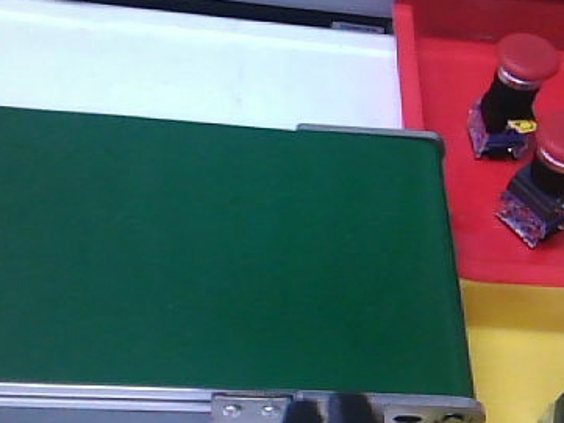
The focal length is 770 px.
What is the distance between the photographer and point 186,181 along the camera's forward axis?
37.2 centimetres

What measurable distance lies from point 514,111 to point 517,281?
11.5 centimetres

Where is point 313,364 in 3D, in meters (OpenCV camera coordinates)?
(0.013, 0.064, 0.316)

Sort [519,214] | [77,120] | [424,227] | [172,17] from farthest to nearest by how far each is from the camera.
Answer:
[172,17] → [519,214] → [77,120] → [424,227]

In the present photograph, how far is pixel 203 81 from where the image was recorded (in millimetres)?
519

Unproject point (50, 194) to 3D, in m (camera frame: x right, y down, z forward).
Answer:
(-0.105, -0.008, 0.360)

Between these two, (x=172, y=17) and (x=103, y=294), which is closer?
(x=103, y=294)

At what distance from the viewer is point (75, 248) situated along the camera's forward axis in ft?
1.13

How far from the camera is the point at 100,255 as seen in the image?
342 millimetres

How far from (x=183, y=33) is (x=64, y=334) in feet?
0.95

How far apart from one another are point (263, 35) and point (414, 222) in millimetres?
240

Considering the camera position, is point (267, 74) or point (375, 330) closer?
point (375, 330)

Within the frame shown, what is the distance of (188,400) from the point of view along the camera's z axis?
309 mm

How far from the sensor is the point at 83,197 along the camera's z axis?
1.184 ft

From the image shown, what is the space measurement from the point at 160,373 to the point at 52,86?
0.26m

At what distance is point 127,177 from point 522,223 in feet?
0.74

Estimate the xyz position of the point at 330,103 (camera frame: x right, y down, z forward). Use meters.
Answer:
(0.032, -0.072, 0.516)

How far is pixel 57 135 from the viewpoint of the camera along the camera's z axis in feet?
1.25

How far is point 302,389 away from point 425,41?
0.33 m

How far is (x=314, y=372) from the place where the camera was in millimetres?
314

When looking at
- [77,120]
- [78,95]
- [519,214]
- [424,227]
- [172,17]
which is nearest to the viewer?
[424,227]

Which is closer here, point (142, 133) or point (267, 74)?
point (142, 133)

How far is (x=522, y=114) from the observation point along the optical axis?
0.46 m
